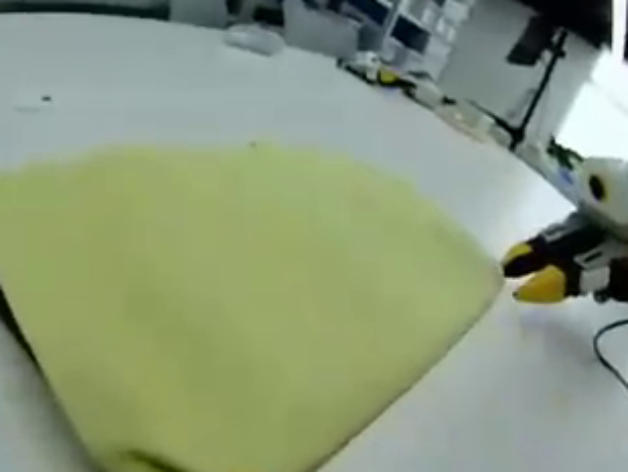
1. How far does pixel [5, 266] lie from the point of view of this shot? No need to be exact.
14 cm.
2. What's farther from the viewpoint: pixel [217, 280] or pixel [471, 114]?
Pixel [471, 114].
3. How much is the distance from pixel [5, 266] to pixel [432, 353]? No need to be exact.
22 cm.
